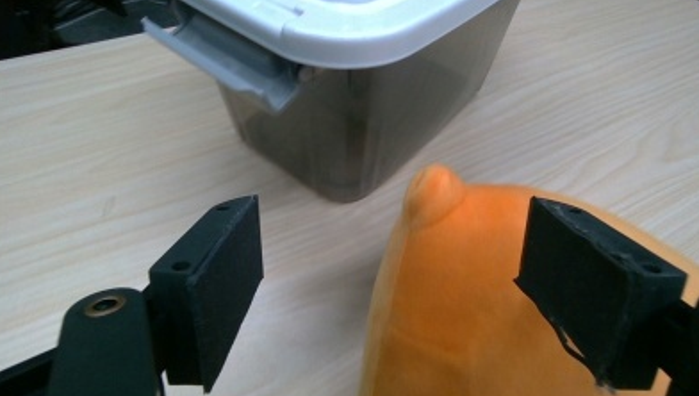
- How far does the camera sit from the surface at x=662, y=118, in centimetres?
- 33.3 centimetres
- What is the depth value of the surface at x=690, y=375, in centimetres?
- 5.9 centimetres
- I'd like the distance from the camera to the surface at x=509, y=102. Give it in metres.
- 0.341 metres
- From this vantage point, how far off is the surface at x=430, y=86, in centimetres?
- 23.7 centimetres
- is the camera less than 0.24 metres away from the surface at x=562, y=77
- No
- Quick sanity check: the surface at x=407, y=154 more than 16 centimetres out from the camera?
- Yes
